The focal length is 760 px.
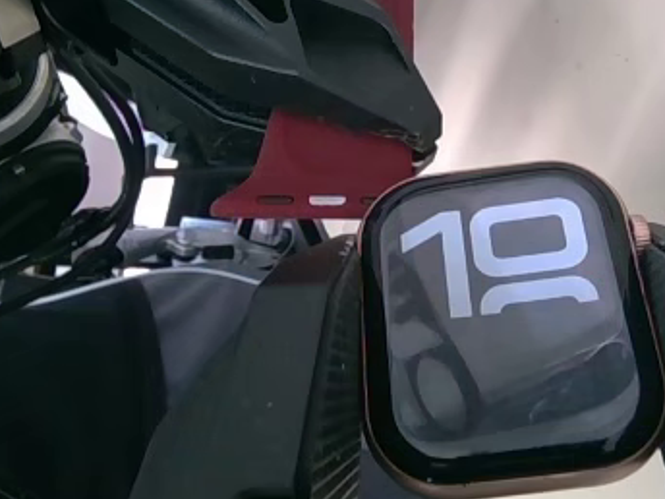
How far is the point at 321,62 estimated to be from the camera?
101 mm

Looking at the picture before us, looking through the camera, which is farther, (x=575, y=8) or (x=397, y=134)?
(x=575, y=8)

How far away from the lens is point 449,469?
0.088 metres

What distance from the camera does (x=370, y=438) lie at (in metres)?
0.093

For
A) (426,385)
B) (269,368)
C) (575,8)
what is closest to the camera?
(269,368)

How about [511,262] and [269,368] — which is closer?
[269,368]

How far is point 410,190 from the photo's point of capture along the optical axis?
102 millimetres

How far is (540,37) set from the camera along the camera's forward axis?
6.75 inches

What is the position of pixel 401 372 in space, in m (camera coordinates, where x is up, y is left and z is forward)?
(-0.015, -0.008, 0.093)

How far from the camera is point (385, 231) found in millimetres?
100

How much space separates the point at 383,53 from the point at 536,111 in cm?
7.8

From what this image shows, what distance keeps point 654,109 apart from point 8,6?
0.114 m

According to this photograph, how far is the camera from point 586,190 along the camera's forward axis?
0.319 ft

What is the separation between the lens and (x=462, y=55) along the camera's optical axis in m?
0.203

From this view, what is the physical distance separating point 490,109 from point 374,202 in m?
0.097

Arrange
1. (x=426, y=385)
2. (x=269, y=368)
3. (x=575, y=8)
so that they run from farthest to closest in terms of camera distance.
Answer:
(x=575, y=8) > (x=426, y=385) > (x=269, y=368)

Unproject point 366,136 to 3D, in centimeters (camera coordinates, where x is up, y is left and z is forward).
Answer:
(1.6, -0.5, 10.8)

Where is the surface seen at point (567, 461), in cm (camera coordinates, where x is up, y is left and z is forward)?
(-2.4, -2.6, 8.5)

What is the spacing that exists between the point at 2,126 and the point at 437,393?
23.2 cm

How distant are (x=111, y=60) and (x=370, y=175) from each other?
48 mm

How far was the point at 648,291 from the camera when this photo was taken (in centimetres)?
9.1
